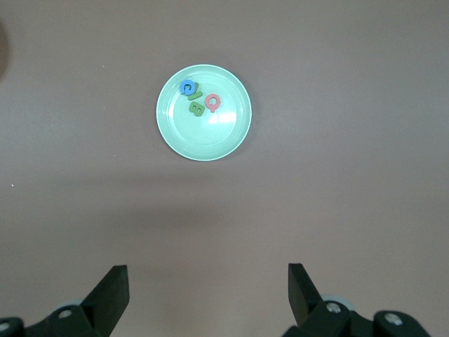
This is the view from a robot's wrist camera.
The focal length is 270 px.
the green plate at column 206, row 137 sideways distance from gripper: Left 2.7 cm
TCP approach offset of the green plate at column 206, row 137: 43.6 cm
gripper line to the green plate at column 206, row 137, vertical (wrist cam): Up 8.0 cm
